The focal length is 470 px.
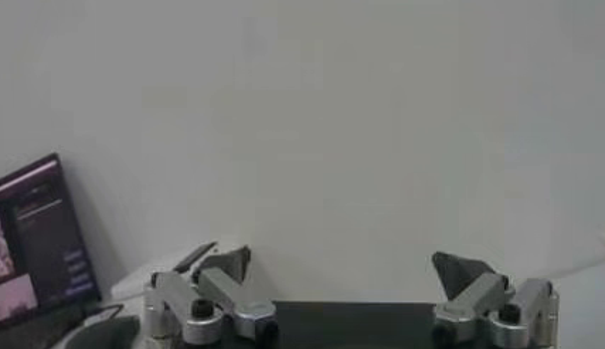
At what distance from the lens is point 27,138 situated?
0.804 metres

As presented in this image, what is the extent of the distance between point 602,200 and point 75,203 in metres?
0.807

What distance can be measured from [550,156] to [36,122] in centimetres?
80.0

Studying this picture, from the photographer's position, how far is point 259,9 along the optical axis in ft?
2.145

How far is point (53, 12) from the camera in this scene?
2.421ft

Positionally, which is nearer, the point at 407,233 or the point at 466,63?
the point at 466,63

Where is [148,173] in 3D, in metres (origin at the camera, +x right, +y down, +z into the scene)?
(-0.247, -0.002, 0.762)

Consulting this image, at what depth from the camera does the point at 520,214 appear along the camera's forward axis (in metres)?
0.630

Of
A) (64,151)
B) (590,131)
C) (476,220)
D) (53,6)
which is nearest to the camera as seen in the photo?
(590,131)

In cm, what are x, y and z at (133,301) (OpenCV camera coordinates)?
(-24.2, 18.2, 69.6)

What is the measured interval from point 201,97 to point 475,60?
398 millimetres

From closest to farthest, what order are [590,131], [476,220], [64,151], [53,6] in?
1. [590,131]
2. [476,220]
3. [53,6]
4. [64,151]

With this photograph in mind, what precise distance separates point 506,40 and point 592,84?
122mm

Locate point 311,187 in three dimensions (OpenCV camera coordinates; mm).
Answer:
(14, 19, 698)

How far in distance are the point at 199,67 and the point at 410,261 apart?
0.425 metres

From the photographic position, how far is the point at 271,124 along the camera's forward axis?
2.265 feet

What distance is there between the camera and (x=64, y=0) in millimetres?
728

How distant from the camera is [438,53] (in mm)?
606

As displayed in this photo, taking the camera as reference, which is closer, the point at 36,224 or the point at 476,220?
the point at 476,220

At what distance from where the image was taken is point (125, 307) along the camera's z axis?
0.687 m

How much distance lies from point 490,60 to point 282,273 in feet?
1.433

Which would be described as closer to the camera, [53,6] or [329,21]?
[329,21]

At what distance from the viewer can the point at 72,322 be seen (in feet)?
2.345
